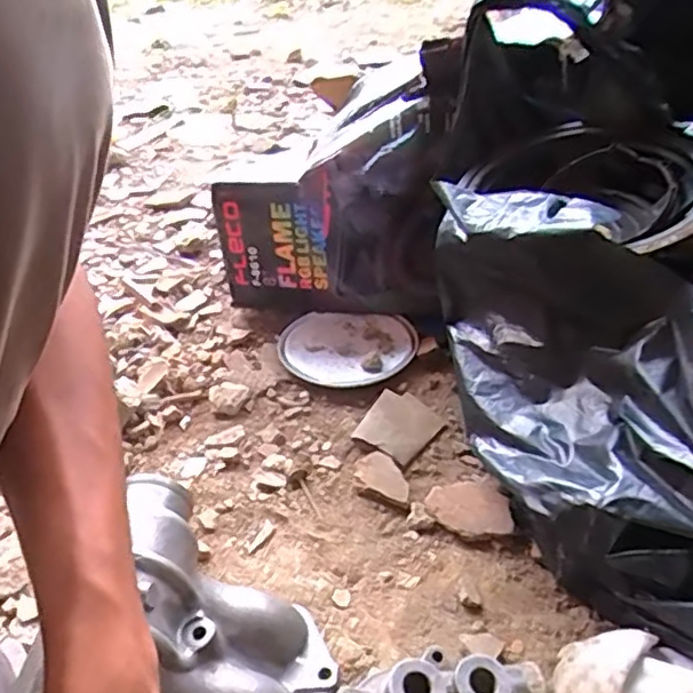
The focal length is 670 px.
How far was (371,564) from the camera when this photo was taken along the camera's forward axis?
0.500 meters

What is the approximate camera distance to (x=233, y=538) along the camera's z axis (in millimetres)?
521

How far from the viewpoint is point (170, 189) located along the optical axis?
1.040 m

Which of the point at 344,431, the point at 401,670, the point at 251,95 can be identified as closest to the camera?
the point at 401,670

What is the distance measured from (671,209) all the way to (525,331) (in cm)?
16.4

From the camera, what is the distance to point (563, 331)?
0.510 m

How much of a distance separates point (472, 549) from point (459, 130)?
40.0 centimetres

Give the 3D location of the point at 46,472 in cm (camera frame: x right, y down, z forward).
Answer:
(-13.9, 5.9, 31.1)

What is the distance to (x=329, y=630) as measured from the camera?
0.456 meters

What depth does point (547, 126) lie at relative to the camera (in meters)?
0.630

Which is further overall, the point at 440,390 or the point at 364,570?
the point at 440,390

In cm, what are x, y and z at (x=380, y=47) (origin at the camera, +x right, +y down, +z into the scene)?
(8.3, -73.8, 165.9)

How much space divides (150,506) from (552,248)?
1.068ft

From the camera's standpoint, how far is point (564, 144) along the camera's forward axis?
62.8 cm

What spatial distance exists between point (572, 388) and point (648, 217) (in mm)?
189

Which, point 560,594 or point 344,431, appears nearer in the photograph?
point 560,594

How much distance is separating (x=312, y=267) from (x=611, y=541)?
1.319ft

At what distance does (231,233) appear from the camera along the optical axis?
2.314 ft

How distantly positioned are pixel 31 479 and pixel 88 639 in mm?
81

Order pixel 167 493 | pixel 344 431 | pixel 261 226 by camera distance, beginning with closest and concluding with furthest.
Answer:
1. pixel 167 493
2. pixel 344 431
3. pixel 261 226

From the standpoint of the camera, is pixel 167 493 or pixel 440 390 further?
pixel 440 390

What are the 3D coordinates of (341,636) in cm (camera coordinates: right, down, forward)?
(-0.3, 19.5, 45.1)

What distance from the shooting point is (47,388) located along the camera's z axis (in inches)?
12.71
